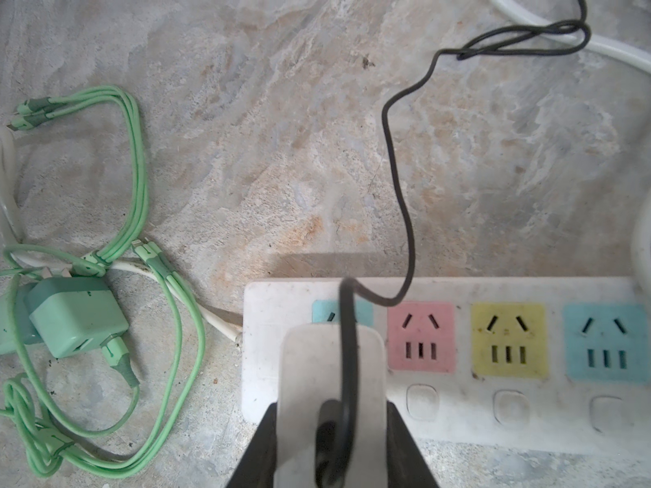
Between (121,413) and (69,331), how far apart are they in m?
0.075

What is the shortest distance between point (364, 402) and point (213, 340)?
15.7 centimetres

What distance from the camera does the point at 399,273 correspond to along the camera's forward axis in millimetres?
176

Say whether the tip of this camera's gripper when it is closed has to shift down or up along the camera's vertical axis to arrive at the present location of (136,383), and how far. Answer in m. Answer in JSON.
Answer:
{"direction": "down", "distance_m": 0.039}

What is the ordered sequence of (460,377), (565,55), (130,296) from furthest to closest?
1. (130,296)
2. (565,55)
3. (460,377)

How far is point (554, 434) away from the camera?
12.2 cm

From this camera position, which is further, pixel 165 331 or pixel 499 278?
pixel 165 331

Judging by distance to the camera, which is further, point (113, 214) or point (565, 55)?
point (113, 214)

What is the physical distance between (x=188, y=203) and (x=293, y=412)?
0.614ft

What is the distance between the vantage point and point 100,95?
0.249 meters

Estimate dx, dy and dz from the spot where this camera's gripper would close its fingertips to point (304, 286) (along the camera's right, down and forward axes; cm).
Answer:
(-1.4, -3.3, 6.6)

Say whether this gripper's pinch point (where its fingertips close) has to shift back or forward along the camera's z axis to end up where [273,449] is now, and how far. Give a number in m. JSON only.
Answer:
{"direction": "back", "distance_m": 0.019}

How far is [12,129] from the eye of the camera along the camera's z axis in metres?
0.262

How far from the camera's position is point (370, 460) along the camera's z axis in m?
0.070

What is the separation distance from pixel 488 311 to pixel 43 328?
0.888 feet

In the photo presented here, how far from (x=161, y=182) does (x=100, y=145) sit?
0.071m

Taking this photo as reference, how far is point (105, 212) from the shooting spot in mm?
235

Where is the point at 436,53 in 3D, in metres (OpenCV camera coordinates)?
(0.076, -0.119, 0.192)

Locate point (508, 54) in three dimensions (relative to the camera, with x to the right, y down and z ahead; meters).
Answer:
(0.118, -0.113, 0.181)

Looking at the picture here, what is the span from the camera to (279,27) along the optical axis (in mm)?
223

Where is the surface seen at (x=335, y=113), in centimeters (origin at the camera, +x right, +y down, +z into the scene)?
(0.7, -8.6, 20.2)

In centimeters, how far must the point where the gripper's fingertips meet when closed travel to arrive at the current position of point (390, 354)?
6.2

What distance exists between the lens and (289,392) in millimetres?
77

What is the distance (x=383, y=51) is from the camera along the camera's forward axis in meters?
0.201

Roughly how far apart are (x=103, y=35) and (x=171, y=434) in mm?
319

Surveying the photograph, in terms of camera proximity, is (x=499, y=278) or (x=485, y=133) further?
(x=485, y=133)

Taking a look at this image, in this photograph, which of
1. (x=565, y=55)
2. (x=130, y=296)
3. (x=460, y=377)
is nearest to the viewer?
(x=460, y=377)
